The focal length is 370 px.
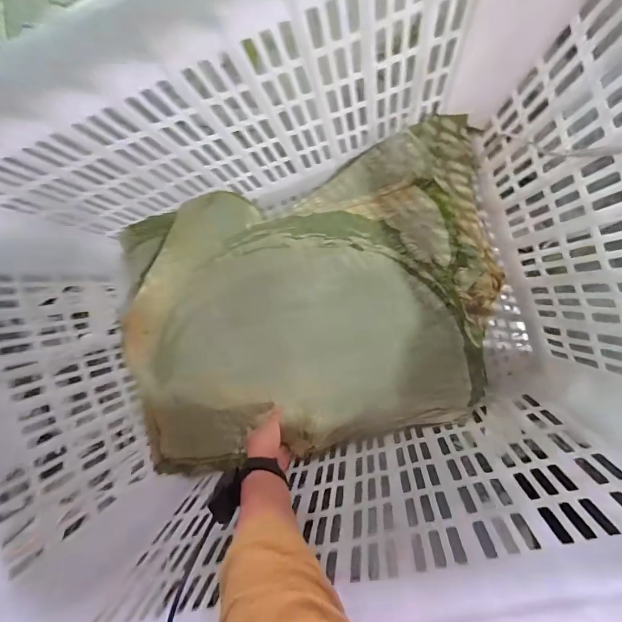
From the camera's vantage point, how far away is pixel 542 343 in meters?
0.600

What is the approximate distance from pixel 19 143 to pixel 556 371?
0.781m

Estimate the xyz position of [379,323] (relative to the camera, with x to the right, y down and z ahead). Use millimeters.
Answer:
(118, 22, 631)

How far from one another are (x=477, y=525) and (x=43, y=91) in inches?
23.37

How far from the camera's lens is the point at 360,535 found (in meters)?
0.419

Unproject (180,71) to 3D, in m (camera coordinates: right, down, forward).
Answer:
(-0.126, -0.231, 0.353)

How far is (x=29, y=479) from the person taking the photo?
1.581ft

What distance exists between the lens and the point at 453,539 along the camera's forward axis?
0.367m

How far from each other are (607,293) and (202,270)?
59.2cm

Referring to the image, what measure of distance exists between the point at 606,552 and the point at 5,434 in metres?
0.656

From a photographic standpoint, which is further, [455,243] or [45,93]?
[455,243]

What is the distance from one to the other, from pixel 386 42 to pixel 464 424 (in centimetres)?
53.1

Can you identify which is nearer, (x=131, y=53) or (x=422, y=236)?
(x=131, y=53)

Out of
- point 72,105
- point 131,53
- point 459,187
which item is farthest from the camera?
point 459,187

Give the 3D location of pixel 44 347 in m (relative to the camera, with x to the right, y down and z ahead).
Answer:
(-0.407, 0.056, 0.557)

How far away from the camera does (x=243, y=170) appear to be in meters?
0.589

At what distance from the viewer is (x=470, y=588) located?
309mm

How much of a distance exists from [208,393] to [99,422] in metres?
0.181

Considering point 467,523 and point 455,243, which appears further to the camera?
point 455,243

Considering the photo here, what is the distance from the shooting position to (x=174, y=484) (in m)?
0.706

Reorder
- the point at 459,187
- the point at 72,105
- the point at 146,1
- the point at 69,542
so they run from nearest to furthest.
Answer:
1. the point at 146,1
2. the point at 72,105
3. the point at 69,542
4. the point at 459,187

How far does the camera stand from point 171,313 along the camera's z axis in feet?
2.191

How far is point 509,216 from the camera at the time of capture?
58.6 centimetres
